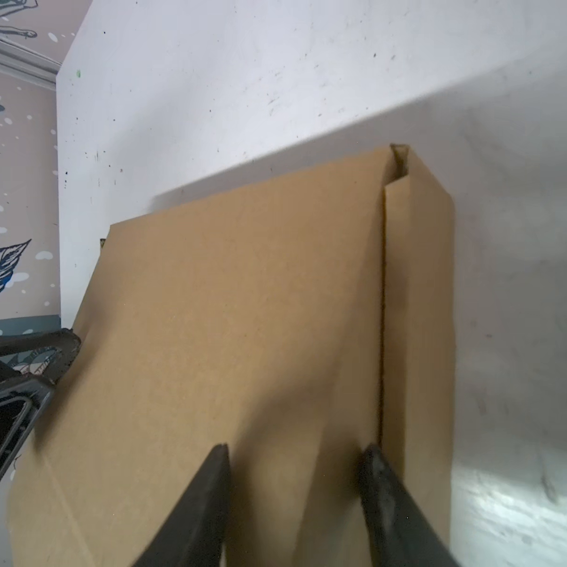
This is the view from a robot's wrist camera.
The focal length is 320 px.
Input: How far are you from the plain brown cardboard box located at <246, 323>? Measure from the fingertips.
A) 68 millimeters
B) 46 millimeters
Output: B
